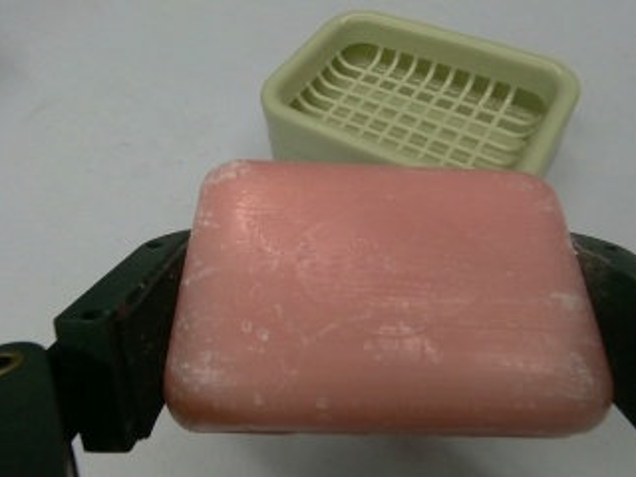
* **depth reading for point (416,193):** 8.3 centimeters
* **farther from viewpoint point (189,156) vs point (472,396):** point (189,156)
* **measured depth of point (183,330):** 7.1 centimeters
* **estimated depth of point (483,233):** 7.9 centimeters
